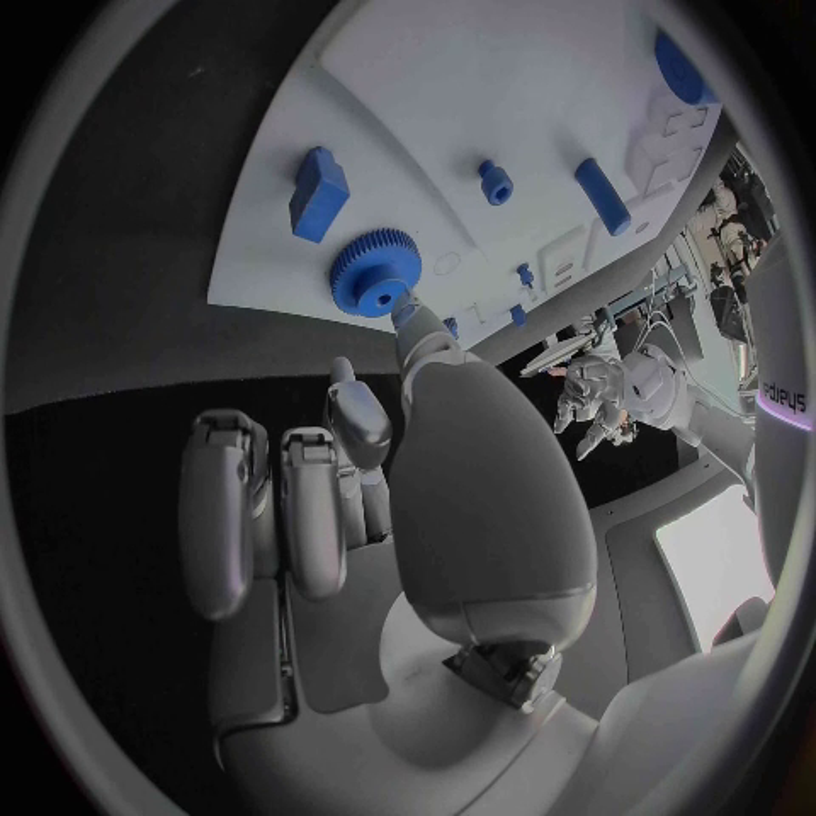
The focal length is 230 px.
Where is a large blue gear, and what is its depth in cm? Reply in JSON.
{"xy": [366, 279], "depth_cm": 12.1}
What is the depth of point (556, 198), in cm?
10.9
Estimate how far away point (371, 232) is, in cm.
11.2
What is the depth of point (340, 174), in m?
0.063
